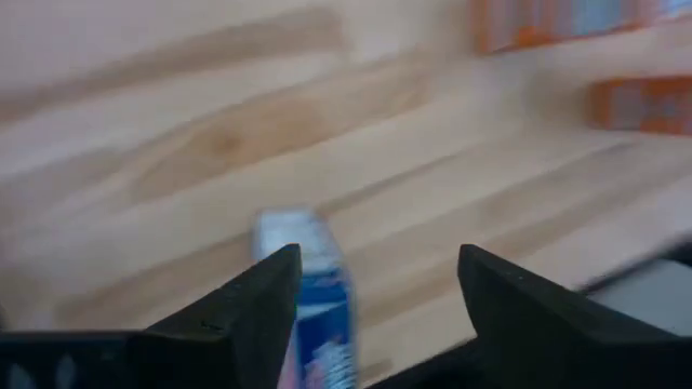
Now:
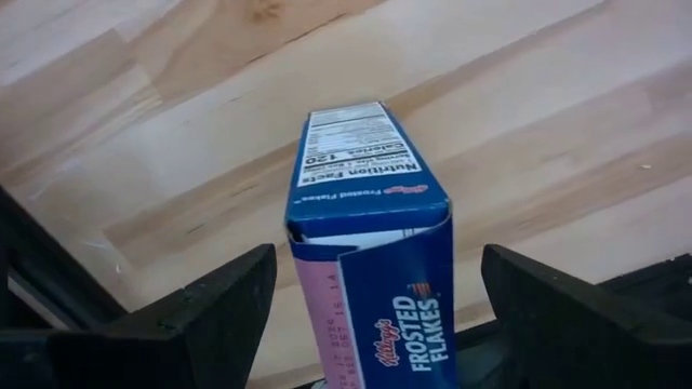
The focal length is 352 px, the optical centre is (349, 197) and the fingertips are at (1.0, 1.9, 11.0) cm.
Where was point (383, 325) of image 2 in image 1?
[313, 364]
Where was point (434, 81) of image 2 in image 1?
[348, 195]
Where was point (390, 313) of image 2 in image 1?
[318, 358]
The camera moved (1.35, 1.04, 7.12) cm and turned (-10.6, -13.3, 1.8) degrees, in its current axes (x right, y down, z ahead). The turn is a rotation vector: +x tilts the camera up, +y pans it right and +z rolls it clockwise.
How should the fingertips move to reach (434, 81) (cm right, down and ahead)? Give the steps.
Same point in image 1: (348, 195)
Lens distortion: small
With the camera's turn undone = (348, 195) rotated by (10.6, 13.3, -1.8) degrees = (431, 127)
Shift in y = 127 − 81 = 46 px
Pixels from centre = 127 − 197 = -70 px
Depth = (focal length × move down − pixels from centre × move ahead) ÷ shift = (352 × 1.04 − (-70) × 7.12) ÷ 46 = (366.08 − (-498.4)) ÷ 46 = 864.48 ÷ 46 = 18.8 cm
Right of the camera = (x − centre x) × depth ÷ focal length = (434 − 349) × 18.8 ÷ 352 = 4.5 cm
Down from the camera = (y − centre y) × depth ÷ focal length = (81 − 197) × 18.8 ÷ 352 = -6.2 cm
Offset = (right, down, depth) − fingertips = (4.5, -6.2, 18.8) − (1.0, 1.9, 11.0) = (3.5, -8.1, 7.8) cm
Between the fingers? no
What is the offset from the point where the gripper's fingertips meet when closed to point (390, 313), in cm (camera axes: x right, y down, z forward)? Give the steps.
Same point in image 1: (318, 358)
Lens distortion: small
With the camera's turn undone = (318, 358) rotated by (10.6, 13.3, -1.8) degrees = (404, 285)
Shift in y = 285 − 313 = -28 px
Pixels from centre = 285 − 197 = 88 px
Depth = (focal length × move down − pixels from centre × move ahead) ÷ shift = (352 × 1.04 − 88 × 7.12) ÷ (-28) = (366.08 − 626.56) ÷ (-28) = -260.48 ÷ (-28) = 9.3 cm
Right of the camera = (x − centre x) × depth ÷ focal length = (390 − 349) × 9.3 ÷ 352 = 1.1 cm
Down from the camera = (y − centre y) × depth ÷ focal length = (313 − 197) × 9.3 ÷ 352 = 3.1 cm
Offset = (right, down, depth) − fingertips = (1.1, 3.1, 9.3) − (1.0, 1.9, 11.0) = (0.1, 1.2, -1.7) cm
Between the fingers? yes
